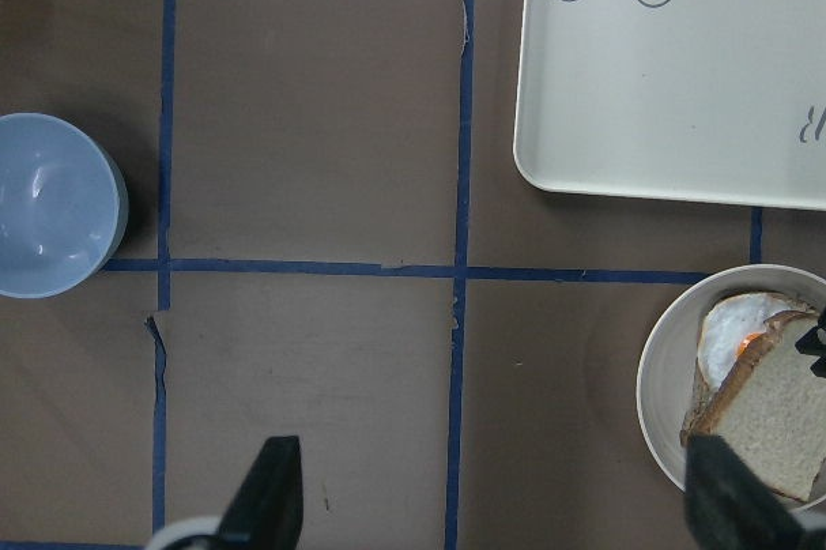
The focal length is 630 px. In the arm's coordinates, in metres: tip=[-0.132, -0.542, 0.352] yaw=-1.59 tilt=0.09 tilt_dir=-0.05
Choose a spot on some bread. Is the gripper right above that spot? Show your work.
Bread: at (781, 417)
Going straight down, the gripper lands at: (453, 289)
Gap right in the picture: about 0.248 m
Gap up in the picture: about -0.094 m
Picture right, in the arm's axes = (cos(yaw), sin(yaw)) = (cos(-1.59), sin(-1.59)) = (-0.019, -1.000)
Picture up, in the arm's axes = (-sin(yaw), cos(yaw)) = (1.000, -0.019)
Move = gap right * picture right + gap up * picture up = 0.248 * (-0.019, -1.000) + (-0.094) * (1.000, -0.019) = (-0.099, -0.246) m
Target = tip + move = (-0.132, -0.542) + (-0.099, -0.246) = (-0.231, -0.788) m
Distance to move = sqrt((-0.099)^2 + (-0.246)^2) = 0.265 m
Lined up (within 0.02 m)? 0.265 >= 0.02, so no
